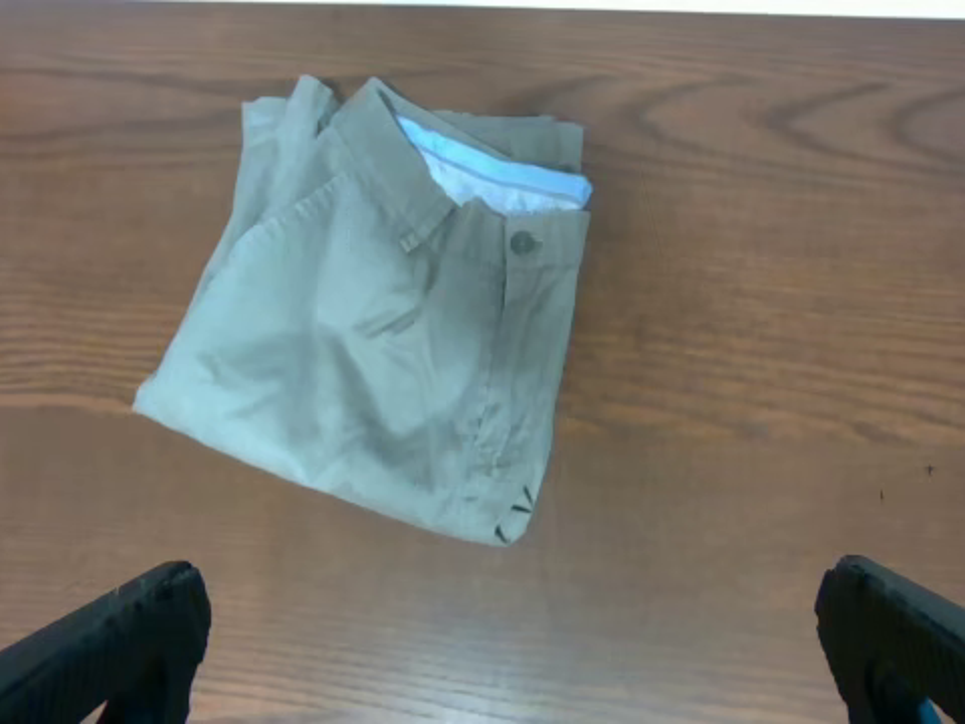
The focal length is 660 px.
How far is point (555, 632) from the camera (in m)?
0.41
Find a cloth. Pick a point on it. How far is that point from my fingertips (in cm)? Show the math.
Where the fingertips would meet: at (508, 593), depth ≈ 9.5 cm
Cloth: at (360, 371), depth ≈ 43.2 cm
Forward = object depth - fingertip depth = 43.2 - 9.5 = 33.7 cm
Right of the fingertips ≈ -10.1 cm
Down from the fingertips ≈ -2.8 cm
Distance = sqrt(forward^2 + right^2 + down^2) = sqrt(33.7^2 + (-10.1)^2 + (-2.8)^2) = 35.3 cm
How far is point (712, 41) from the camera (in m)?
0.53
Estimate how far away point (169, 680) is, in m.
0.09
